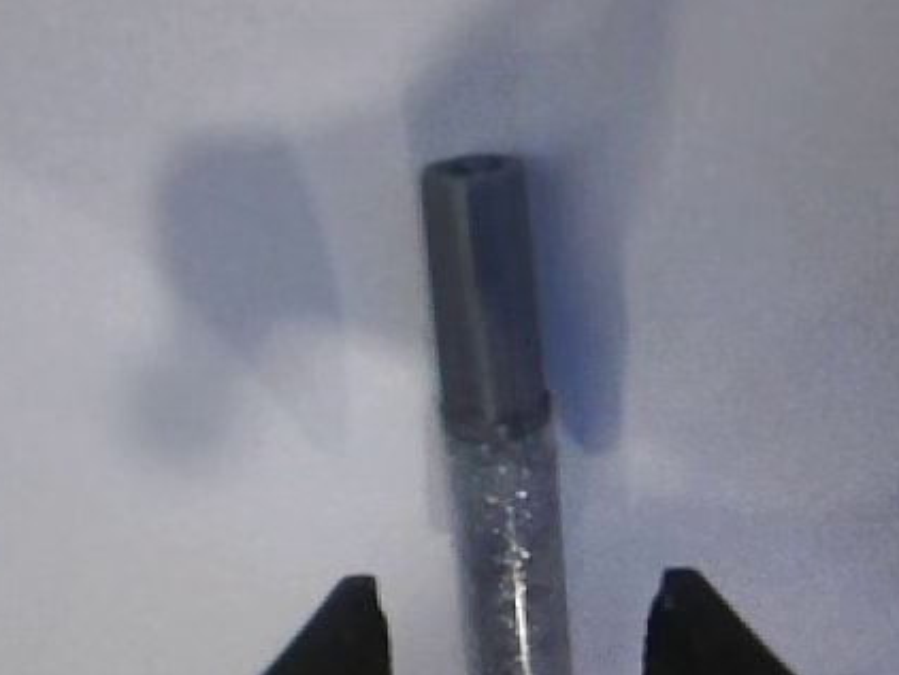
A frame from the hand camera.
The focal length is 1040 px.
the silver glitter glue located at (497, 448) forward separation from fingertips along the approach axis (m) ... 0.013
